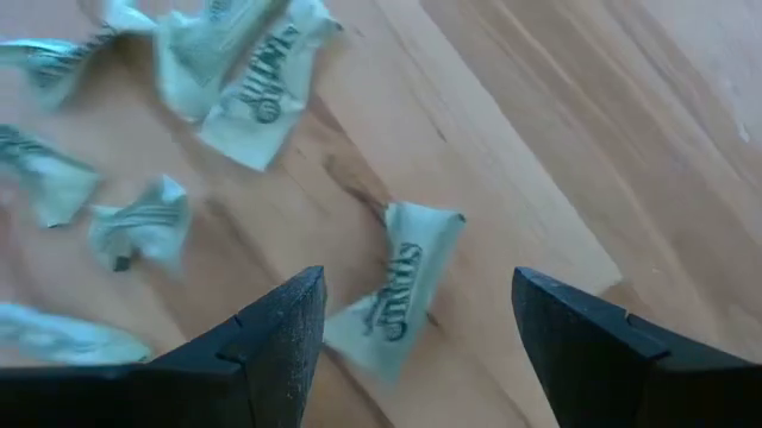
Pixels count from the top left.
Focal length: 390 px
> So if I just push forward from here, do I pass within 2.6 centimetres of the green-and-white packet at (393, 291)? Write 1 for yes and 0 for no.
1
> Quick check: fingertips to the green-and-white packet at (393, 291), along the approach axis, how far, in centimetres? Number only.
0.6
